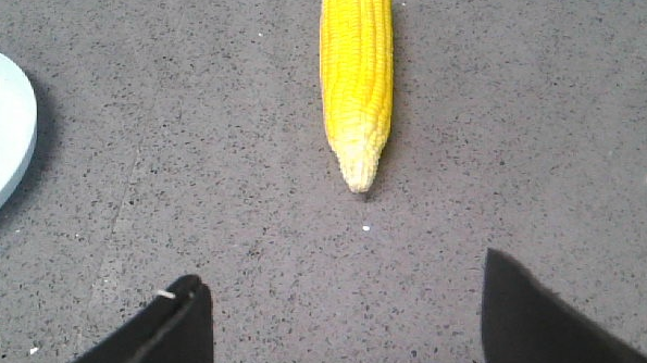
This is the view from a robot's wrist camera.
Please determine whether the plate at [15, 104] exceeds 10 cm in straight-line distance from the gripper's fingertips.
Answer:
Yes
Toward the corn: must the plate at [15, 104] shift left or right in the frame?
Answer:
Right
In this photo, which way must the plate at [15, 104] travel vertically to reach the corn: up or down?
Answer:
Up
